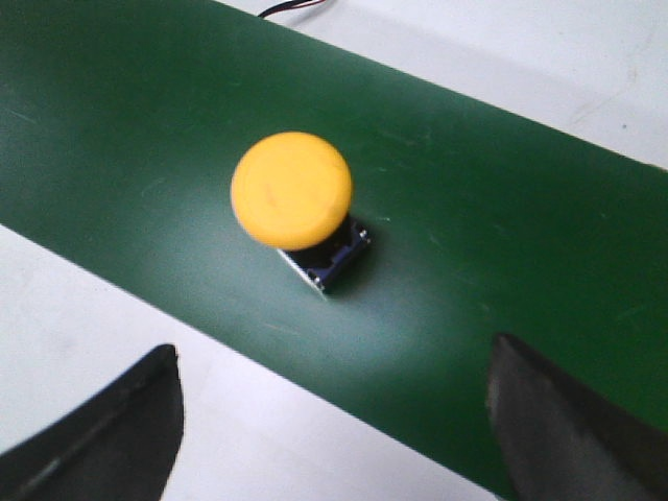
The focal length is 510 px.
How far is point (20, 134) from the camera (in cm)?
24.7
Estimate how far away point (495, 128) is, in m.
0.222
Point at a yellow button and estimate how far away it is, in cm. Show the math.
Pixel: (290, 193)
Endpoints: (265, 243), (318, 137)
Apparent size = √((318 − 265)² + (243 − 137)²) = 119 px
Real size ≈ 3.4 cm
Distance = focal length × real size / apparent size = 510 × 3.4 / 119 = 14.6 cm
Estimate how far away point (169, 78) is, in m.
0.246
